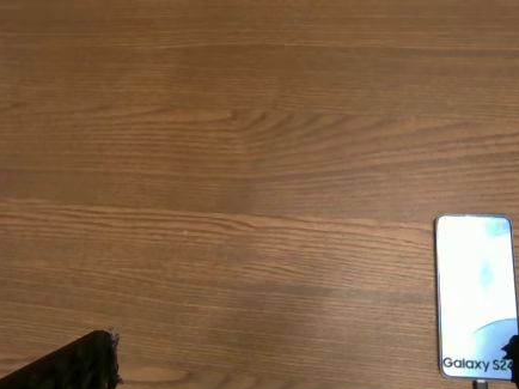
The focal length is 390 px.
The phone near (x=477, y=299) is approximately 7.7 cm in width.
